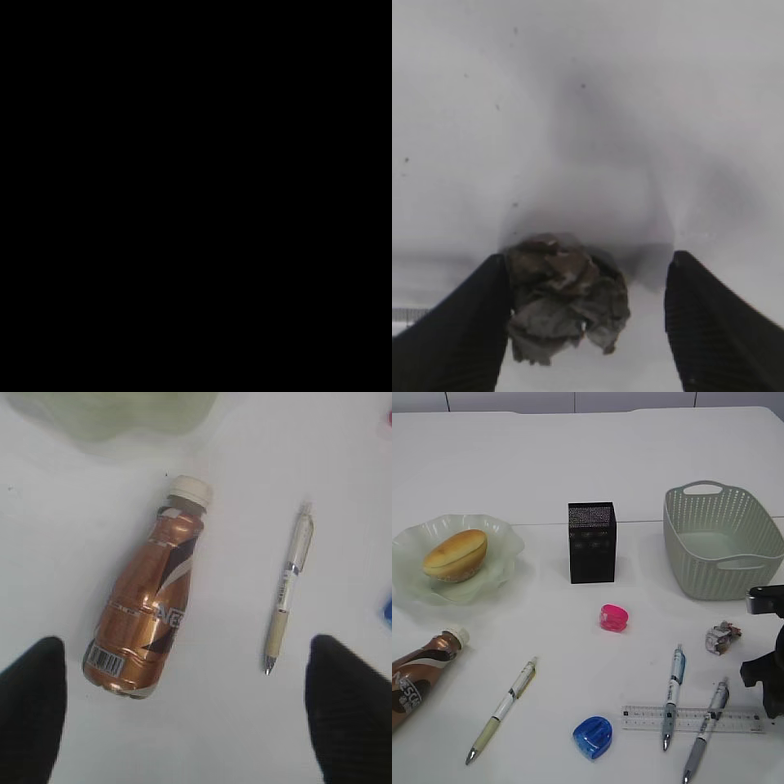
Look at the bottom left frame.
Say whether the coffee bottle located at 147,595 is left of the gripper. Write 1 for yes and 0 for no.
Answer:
1
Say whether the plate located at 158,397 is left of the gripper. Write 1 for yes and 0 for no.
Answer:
1
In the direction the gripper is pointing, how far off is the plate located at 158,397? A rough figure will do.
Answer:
Approx. 30 cm
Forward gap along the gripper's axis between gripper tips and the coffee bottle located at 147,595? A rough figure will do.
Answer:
Approx. 20 cm
